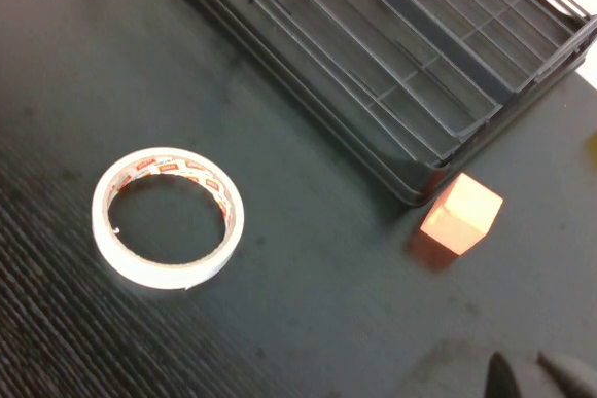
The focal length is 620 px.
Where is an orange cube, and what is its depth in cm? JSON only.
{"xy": [460, 215], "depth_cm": 43.7}
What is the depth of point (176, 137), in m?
0.441
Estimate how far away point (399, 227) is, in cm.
46.4
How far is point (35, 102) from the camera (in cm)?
42.0
